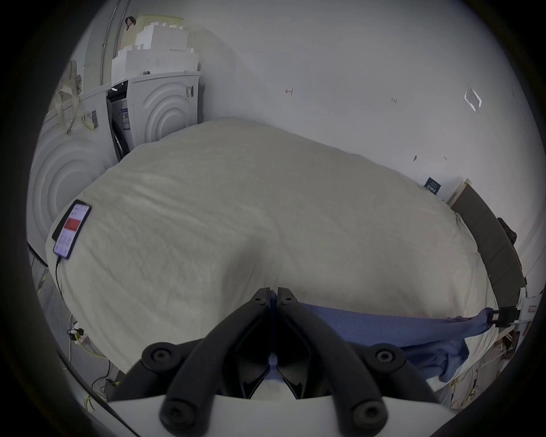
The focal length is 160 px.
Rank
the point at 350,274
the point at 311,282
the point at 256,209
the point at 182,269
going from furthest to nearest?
the point at 256,209 → the point at 350,274 → the point at 311,282 → the point at 182,269

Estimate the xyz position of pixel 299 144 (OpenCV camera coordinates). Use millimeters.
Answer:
(132, -370, 746)

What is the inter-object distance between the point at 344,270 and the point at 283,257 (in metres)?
0.125

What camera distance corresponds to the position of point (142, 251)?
0.747 feet

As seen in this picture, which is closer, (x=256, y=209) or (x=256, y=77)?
(x=256, y=209)

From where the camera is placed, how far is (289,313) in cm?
7.7

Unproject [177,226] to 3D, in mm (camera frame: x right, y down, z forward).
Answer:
(-190, 16, 282)

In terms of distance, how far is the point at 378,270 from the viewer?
0.982 feet

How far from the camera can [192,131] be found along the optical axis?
2.056ft

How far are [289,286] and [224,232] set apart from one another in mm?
155

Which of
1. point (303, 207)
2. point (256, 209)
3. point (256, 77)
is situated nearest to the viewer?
point (256, 209)

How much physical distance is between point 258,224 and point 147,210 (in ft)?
0.846

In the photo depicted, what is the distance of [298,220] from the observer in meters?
0.356

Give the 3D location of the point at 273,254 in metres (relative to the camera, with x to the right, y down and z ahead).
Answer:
(0.000, 0.064, 0.287)

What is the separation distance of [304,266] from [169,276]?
0.766 ft

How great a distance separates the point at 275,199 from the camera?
39.1 centimetres

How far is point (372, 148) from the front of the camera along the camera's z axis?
88.2cm

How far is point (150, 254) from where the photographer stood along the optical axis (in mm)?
230

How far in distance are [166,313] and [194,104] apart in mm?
1149

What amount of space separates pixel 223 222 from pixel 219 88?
43.36 inches

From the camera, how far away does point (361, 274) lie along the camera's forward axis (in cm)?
28.9

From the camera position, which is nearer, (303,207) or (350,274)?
(350,274)

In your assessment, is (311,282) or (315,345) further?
(311,282)
